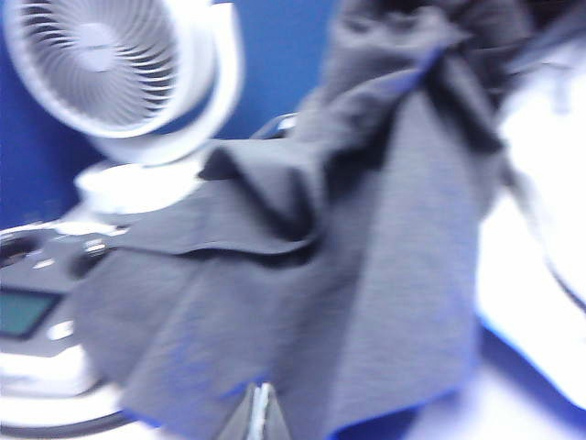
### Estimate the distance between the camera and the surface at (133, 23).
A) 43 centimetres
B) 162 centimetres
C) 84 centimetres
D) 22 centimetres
A

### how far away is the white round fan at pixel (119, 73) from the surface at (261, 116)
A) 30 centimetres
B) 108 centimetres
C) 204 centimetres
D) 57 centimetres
A

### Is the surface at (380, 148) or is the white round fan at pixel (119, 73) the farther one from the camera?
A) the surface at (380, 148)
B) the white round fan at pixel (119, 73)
B

